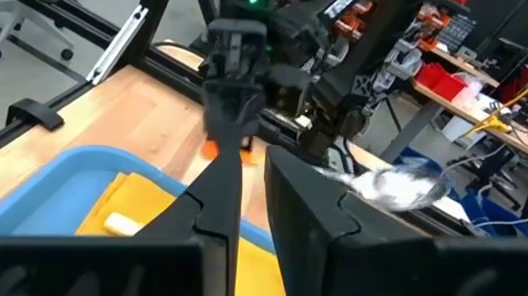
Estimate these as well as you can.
A card covers exactly one half of the image, left or right. Which half must it be if the part of the yellow napkin near x=133, y=198 is hidden?
Answer: left
If this photo were flipped left to right, which half would the part of the yellow napkin near x=133, y=198 appear in, left or right?
Answer: right
